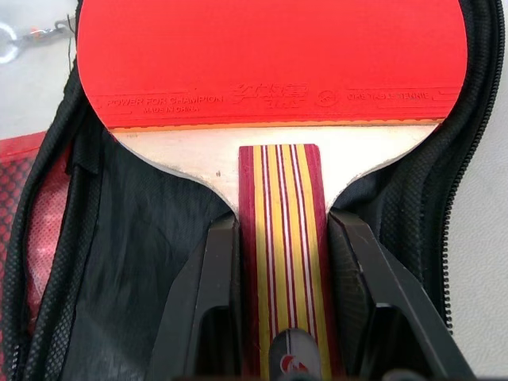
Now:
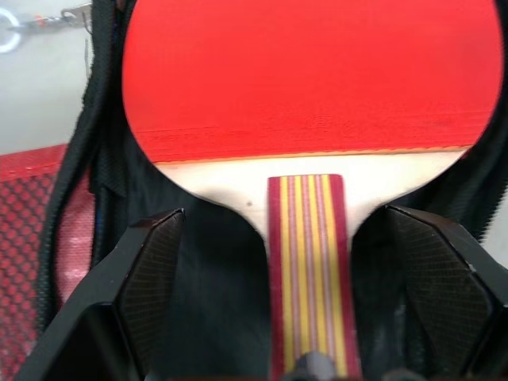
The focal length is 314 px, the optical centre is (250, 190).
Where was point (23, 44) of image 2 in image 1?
[20, 55]
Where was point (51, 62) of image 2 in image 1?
[43, 67]
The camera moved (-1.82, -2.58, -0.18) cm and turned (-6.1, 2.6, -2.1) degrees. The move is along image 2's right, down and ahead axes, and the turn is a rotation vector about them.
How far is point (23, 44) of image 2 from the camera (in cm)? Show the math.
In image 1: (20, 55)
Lens distortion: small
Without the rotation = (20, 55) rotated by (6.1, -2.6, 2.1) degrees = (-11, -2)
Disparity in y = -2 - 44 = -46 px
Pixels from centre = -2 - 190 = -192 px
Depth = (focal length * move down - pixels from centre * move ahead) / disparity = (314 * (-2.58) - (-192) * (-0.18)) / (-46) = (-810.12 - 34.56) / (-46) = -844.68 / (-46) = 18.4 cm
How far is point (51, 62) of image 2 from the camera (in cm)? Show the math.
In image 1: (43, 67)
Lens distortion: small
Without the rotation = (43, 67) rotated by (6.1, -2.6, 2.1) degrees = (16, 13)
Disparity in y = 13 - 62 = -49 px
Pixels from centre = 13 - 190 = -177 px
Depth = (focal length * move down - pixels from centre * move ahead) / disparity = (314 * (-2.58) - (-177) * (-0.18)) / (-49) = (-810.12 - 31.86) / (-49) = -841.98 / (-49) = 17.2 cm
